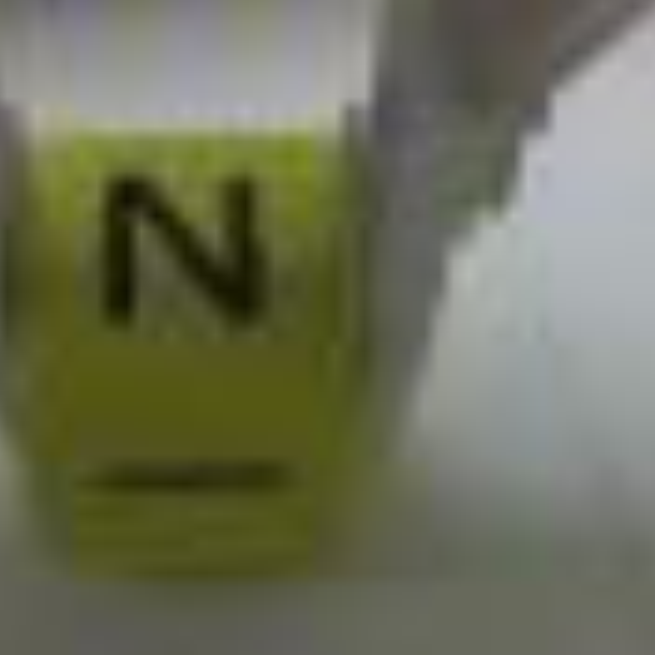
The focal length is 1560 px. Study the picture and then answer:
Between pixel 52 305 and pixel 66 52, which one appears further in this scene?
pixel 66 52

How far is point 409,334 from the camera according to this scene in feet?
0.61

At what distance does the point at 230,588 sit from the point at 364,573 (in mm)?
16

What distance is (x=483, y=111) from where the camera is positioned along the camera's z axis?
0.517 feet

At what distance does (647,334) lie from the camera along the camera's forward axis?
0.681 feet

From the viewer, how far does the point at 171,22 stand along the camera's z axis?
0.793 ft

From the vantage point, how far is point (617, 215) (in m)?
0.22

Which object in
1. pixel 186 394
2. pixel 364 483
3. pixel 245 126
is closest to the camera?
pixel 186 394

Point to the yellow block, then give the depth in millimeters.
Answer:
(186, 349), 171 millimeters

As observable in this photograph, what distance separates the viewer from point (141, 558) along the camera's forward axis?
7.19 inches

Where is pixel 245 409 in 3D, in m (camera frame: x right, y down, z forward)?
(-0.009, 0.009, 0.172)

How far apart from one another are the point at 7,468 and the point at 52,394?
0.084ft

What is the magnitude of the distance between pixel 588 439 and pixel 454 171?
0.05 meters

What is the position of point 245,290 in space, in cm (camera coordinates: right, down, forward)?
(-0.9, -0.4, 17.3)

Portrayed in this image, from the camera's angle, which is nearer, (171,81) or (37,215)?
(37,215)

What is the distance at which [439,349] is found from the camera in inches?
8.06

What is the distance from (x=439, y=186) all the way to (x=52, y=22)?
9.8cm

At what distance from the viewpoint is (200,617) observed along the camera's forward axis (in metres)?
0.18
